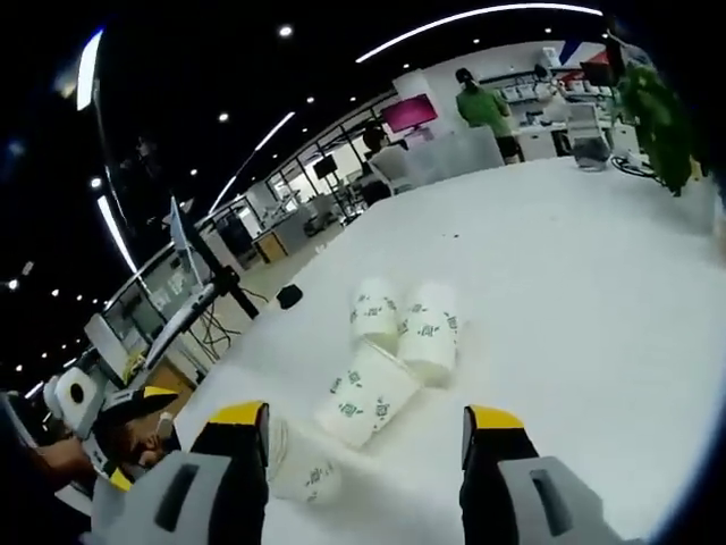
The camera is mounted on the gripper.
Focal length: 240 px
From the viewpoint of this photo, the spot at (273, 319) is 55.6cm away.
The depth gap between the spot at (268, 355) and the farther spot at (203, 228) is 422.2cm.
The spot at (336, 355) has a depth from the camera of 33.0cm.
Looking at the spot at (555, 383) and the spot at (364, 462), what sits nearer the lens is the spot at (555, 383).
